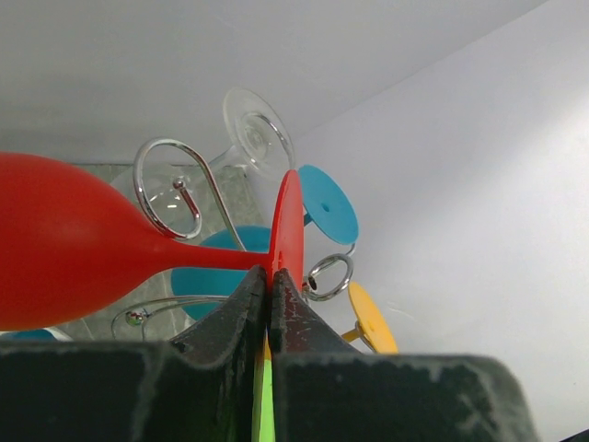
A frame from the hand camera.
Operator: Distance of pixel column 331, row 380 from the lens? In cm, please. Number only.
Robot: 3.2
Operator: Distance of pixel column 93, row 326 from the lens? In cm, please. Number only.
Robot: 47.1
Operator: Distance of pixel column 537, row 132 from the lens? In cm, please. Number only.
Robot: 74.8
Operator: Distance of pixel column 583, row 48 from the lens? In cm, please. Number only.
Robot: 70.2
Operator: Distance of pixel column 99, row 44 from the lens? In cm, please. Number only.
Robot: 35.6
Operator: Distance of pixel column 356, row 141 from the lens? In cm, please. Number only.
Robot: 88.4
